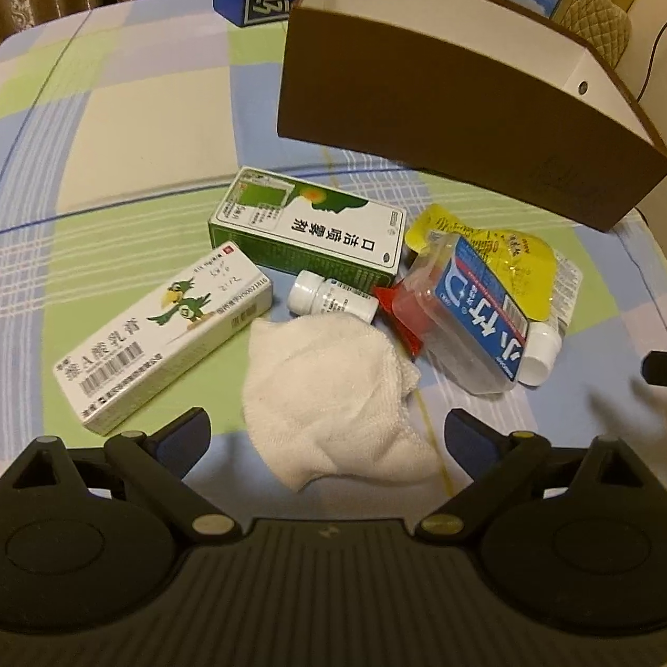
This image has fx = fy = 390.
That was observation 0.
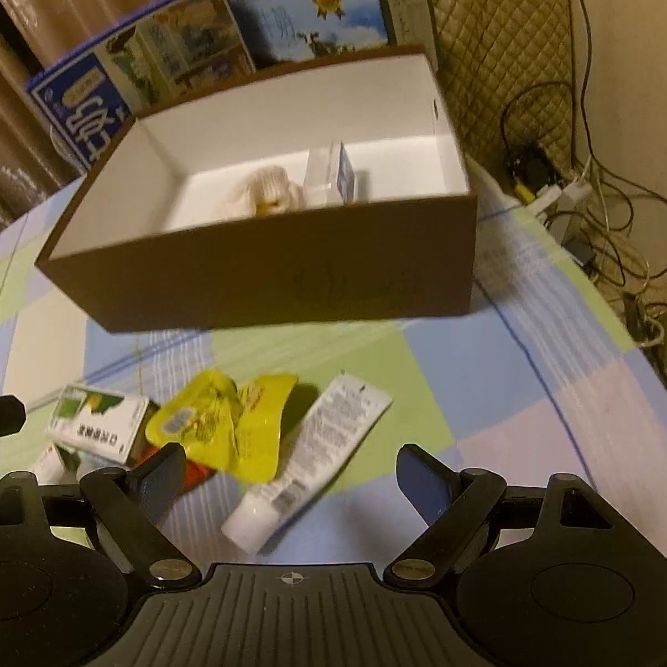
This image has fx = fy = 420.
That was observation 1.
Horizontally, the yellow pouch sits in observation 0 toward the right.
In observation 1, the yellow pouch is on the left.
